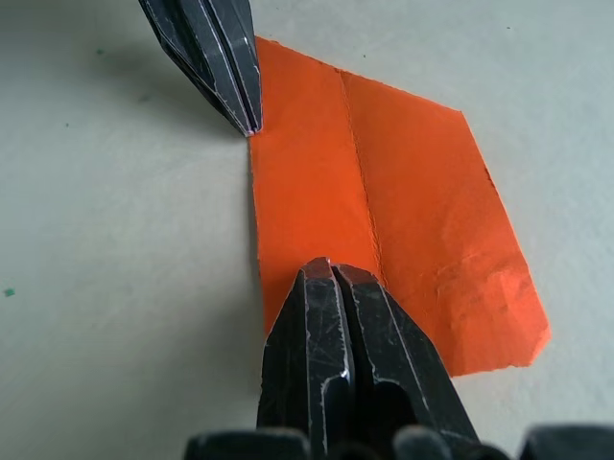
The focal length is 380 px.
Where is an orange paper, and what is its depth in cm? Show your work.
Location: (371, 179)
Endpoints: (256, 215), (498, 197)
Span in pixels = √((498 - 256)² + (215 - 197)²) = 243 px
True span ≈ 8.0 cm
Distance from the camera = focal length · true span / span in pixels = 380 · 8.0 / 243 = 12.5 cm
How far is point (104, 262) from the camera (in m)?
0.122
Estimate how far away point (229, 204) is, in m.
0.130
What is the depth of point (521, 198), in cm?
12.7
